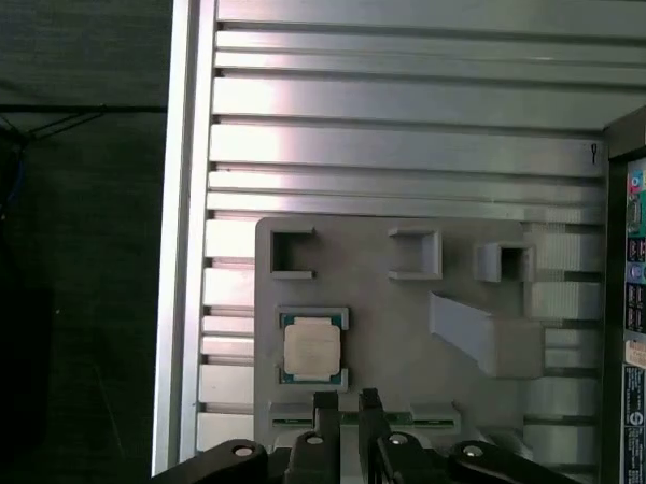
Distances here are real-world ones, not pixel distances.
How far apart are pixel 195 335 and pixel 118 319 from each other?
3.185ft

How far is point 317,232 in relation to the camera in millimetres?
347

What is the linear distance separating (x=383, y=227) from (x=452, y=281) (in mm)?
71

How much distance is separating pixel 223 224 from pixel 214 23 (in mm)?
170

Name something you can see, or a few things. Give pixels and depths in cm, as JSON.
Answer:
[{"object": "slatted aluminium table", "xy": [410, 122], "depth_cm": 35.7}, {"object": "cpu", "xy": [311, 347], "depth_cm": 32.9}, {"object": "grey fixture", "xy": [410, 337], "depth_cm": 34.4}]

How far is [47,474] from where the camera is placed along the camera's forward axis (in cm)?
117.7

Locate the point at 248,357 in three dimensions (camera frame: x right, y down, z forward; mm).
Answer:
(-62, 96, 353)

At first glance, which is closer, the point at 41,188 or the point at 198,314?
the point at 198,314

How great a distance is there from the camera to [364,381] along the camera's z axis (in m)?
0.341

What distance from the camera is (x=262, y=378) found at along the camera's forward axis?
0.341 m

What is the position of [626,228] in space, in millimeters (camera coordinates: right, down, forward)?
(239, -11, 334)

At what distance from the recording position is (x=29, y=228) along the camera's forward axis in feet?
3.955

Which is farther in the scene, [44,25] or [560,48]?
[44,25]

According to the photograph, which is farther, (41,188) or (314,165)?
(41,188)

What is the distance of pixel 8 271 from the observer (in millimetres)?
1175

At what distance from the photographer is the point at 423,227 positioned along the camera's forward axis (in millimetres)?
310

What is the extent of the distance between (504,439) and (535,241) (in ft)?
0.526

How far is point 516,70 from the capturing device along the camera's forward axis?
35.7 centimetres
